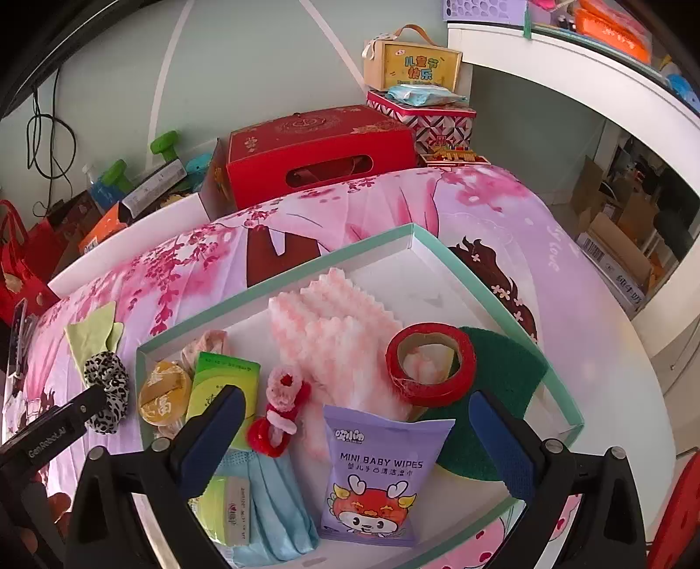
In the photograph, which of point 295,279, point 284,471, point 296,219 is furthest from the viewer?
point 296,219

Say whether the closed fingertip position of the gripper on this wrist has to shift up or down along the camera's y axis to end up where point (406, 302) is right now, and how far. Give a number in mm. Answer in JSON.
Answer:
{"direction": "up", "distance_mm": 42}

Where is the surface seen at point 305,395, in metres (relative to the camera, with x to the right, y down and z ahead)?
(-0.031, 0.054, 0.160)

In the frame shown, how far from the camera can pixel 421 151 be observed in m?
0.499

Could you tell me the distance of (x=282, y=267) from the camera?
26.5cm

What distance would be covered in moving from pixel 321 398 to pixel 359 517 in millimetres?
78

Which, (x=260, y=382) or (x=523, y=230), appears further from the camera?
(x=523, y=230)

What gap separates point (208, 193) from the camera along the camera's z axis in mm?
365

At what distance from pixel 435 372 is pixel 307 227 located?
0.216 metres

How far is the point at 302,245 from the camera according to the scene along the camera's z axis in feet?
0.921

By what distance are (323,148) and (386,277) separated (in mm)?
288

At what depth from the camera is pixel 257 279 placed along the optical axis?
0.851ft

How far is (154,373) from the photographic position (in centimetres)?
16.0

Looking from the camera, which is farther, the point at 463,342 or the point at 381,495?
the point at 463,342

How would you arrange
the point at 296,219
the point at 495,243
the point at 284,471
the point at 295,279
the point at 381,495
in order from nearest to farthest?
the point at 381,495 → the point at 284,471 → the point at 295,279 → the point at 495,243 → the point at 296,219

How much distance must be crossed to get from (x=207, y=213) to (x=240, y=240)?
0.118 meters

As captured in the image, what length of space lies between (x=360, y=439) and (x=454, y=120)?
61.9 cm

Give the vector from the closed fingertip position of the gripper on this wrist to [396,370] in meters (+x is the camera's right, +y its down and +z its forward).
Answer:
(0.024, 0.000, 0.028)

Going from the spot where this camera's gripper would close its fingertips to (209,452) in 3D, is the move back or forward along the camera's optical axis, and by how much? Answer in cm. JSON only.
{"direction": "back", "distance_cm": 5.8}

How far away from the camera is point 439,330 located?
167 mm

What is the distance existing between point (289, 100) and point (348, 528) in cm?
73.8

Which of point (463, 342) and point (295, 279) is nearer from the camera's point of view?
point (463, 342)

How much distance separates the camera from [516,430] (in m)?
0.070

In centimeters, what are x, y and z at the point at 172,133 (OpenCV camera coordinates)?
(-40.5, -39.0, 39.7)

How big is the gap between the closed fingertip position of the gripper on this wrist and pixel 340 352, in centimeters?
3.2

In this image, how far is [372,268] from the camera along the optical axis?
25.2 cm

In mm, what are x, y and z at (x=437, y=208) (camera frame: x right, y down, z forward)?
(101, -123, 302)
